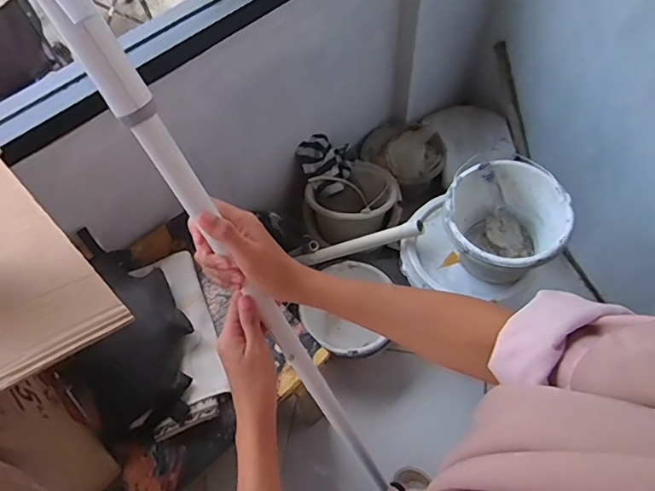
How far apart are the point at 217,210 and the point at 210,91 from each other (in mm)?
809

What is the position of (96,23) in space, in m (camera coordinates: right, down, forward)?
(-0.146, -0.141, 0.319)

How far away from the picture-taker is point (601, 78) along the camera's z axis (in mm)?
1227

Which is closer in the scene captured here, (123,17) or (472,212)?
(472,212)

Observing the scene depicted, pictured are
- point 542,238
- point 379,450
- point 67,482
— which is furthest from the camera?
point 379,450

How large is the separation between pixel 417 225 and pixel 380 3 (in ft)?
1.911

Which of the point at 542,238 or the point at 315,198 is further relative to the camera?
the point at 315,198

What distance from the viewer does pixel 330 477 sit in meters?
1.298

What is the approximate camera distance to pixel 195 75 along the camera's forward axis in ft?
3.653

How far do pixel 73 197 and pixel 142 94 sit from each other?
0.793 metres

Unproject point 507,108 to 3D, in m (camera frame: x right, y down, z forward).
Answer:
(0.561, -0.428, 1.577)

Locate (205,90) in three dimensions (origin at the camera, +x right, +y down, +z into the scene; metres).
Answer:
(-0.277, -0.350, 1.140)

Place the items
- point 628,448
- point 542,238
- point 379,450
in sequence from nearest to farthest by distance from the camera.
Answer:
point 628,448, point 542,238, point 379,450

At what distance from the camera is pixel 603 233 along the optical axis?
135.0cm

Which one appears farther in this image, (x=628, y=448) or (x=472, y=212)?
(x=472, y=212)

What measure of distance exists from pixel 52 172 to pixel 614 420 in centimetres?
105.4

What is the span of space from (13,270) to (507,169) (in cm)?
94.0

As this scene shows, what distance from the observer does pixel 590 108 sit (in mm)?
1289

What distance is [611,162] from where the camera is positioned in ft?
4.235

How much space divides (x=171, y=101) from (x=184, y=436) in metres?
0.690

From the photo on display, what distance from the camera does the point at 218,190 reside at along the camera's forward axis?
4.119ft

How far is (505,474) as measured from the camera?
0.277 metres

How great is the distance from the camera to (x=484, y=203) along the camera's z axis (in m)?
1.121
